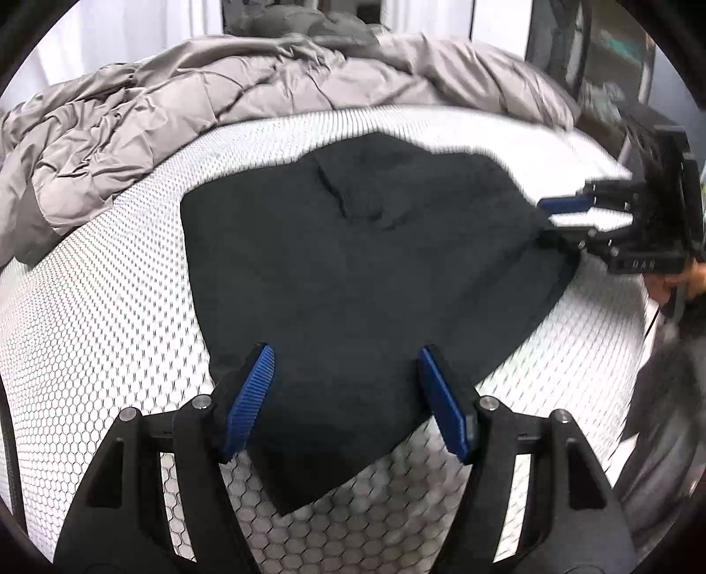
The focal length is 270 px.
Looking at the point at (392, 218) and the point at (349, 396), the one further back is the point at (392, 218).
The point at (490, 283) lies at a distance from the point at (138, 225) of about 14.3 inches.
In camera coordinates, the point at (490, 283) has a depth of 5.8 inches.
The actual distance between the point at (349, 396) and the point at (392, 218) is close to 4.5 inches.
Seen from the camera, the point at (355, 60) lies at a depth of 20.5 inches.
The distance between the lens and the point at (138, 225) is 10.2 inches.
